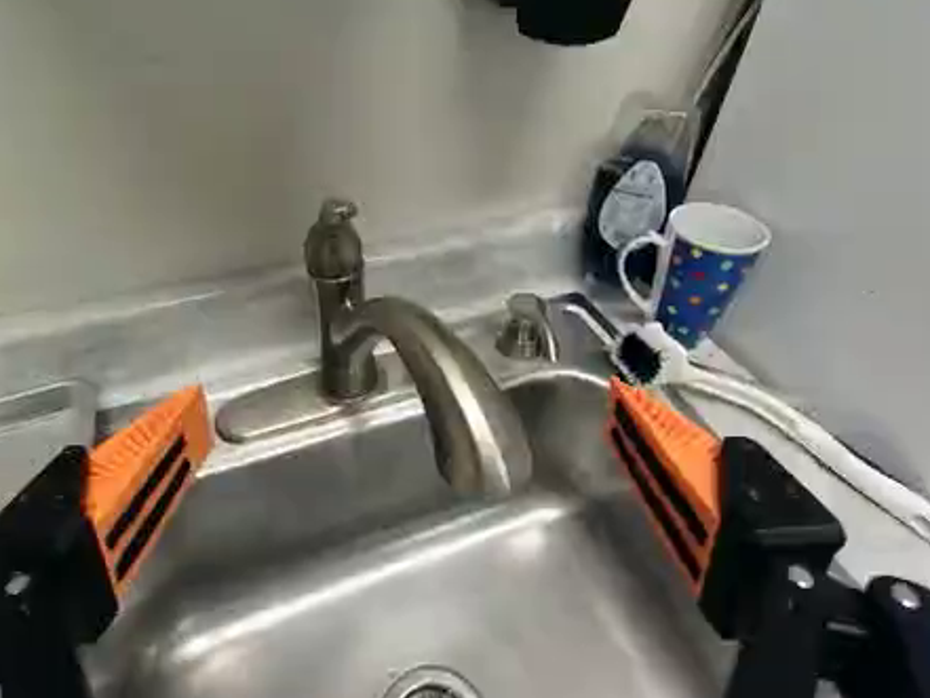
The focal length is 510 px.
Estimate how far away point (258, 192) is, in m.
0.472
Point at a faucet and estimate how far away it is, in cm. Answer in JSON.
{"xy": [471, 416], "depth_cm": 26.1}
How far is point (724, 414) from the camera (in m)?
0.489
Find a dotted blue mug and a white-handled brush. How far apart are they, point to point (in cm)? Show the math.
Dotted blue mug: pixel (709, 247), depth ≈ 46.4 cm
White-handled brush: pixel (648, 353), depth ≈ 49.8 cm
Offset across the image ≈ 11.0 cm
Depth offset = 49.8 − 46.4 = 3.4 cm
Distance = √(offset across the image² + depth offset²) = √(11.0² + 3.4²) = 11.5 cm
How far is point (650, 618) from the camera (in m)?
0.525
